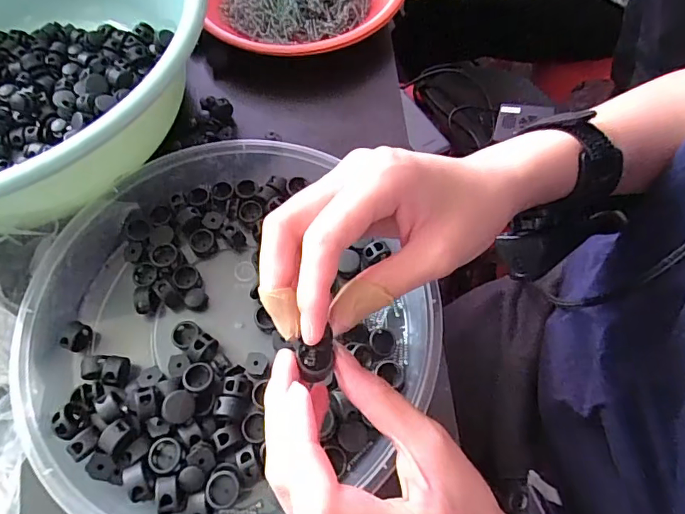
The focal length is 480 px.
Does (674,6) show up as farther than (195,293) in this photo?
Yes

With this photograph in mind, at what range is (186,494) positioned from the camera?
0.25m

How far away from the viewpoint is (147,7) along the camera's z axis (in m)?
0.40

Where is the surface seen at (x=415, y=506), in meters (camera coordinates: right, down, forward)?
(0.025, 0.087, 0.176)

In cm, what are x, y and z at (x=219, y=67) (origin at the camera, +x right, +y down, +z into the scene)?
(-10.8, -16.6, 40.3)

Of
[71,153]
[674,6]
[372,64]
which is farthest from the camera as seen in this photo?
[674,6]

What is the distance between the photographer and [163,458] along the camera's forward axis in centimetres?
25.7

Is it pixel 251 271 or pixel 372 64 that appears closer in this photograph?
pixel 251 271

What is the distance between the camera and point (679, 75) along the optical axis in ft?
1.09

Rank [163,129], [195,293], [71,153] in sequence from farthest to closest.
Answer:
[163,129], [195,293], [71,153]

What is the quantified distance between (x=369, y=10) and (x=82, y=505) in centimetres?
41.9

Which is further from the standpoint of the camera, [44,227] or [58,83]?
[58,83]

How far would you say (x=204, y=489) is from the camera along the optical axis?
24.8cm

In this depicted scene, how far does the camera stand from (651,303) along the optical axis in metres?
0.32

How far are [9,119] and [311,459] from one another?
14.02 inches

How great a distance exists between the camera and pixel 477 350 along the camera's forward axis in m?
0.49

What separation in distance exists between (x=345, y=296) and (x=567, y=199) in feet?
0.53

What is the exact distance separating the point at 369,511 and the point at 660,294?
24.4cm

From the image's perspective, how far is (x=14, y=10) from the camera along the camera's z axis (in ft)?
1.32

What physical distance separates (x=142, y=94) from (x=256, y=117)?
0.12m

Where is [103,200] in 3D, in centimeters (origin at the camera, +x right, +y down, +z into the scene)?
(-15.8, -3.8, 30.7)

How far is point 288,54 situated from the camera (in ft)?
1.24

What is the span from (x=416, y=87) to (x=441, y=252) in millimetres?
596
